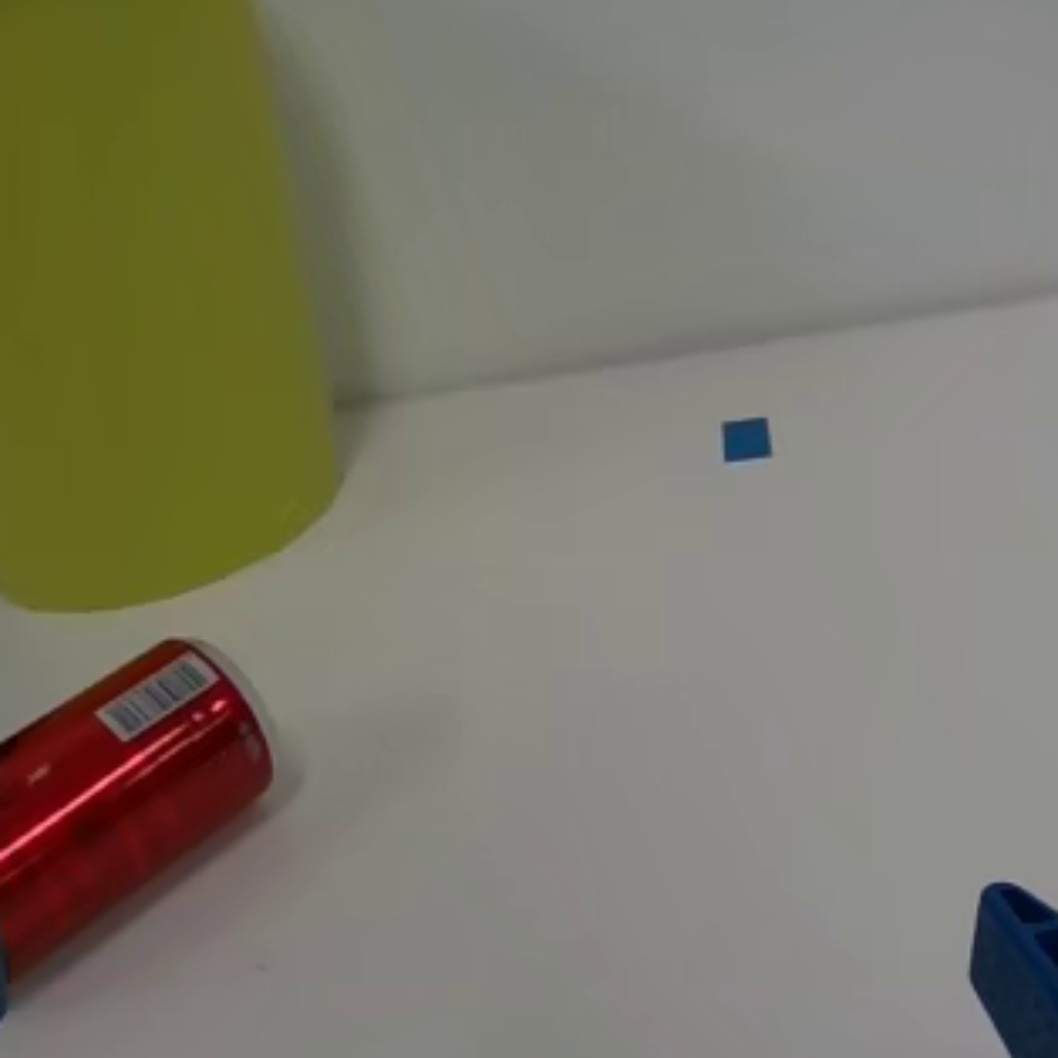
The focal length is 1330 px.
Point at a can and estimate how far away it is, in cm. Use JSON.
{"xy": [62, 796], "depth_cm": 33.1}
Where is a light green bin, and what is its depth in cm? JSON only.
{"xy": [75, 267], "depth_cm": 44.2}
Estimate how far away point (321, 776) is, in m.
0.39
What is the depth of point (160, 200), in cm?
44.6
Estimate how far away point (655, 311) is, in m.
0.62
